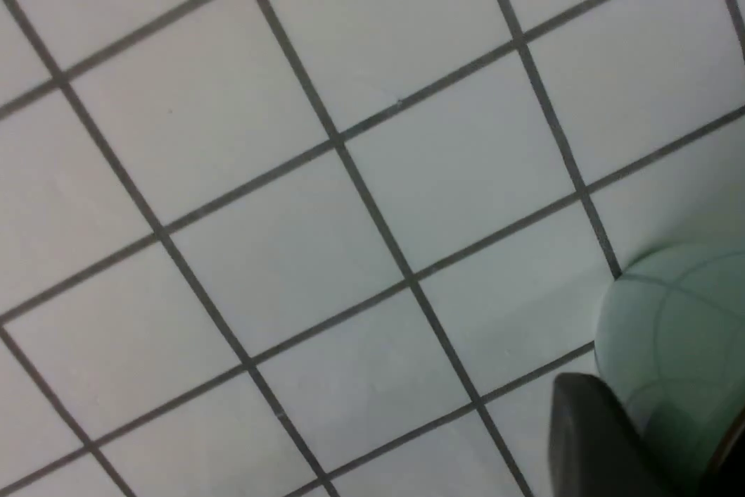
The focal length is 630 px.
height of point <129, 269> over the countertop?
0 mm
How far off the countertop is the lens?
150 mm
